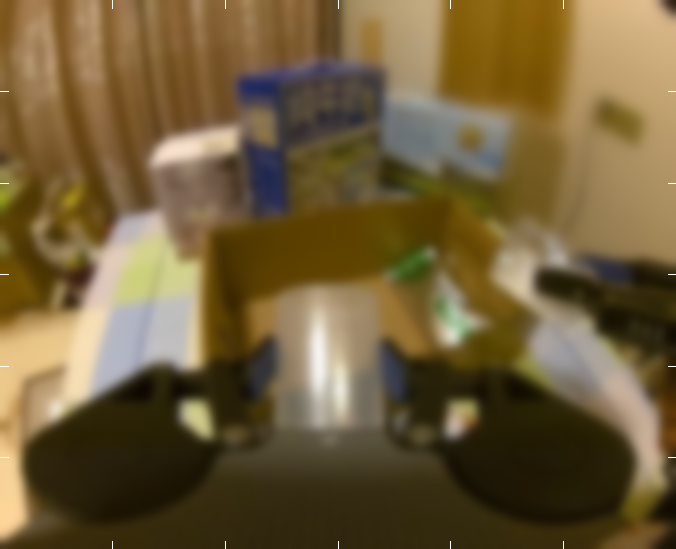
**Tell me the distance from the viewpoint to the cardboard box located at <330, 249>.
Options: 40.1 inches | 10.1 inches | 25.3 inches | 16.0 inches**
16.0 inches

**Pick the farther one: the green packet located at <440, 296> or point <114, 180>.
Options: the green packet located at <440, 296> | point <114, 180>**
point <114, 180>

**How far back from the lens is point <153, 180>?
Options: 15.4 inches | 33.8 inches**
15.4 inches

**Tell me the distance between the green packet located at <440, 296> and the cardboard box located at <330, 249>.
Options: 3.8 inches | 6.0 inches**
6.0 inches

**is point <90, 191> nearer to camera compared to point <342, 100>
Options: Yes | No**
No

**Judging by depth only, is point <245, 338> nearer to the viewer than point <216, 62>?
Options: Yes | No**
Yes

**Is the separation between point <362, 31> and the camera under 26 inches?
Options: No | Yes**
No

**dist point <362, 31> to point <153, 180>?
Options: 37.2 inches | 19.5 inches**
37.2 inches

